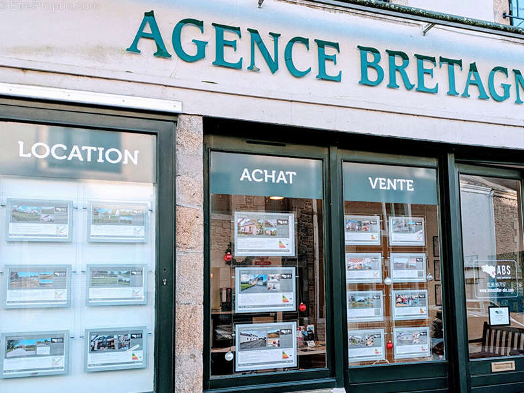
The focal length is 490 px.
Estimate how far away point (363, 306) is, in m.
4.086
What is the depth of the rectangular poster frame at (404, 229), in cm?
425.8
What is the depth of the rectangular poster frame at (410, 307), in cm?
421.5
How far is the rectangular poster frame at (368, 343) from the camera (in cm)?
405.1
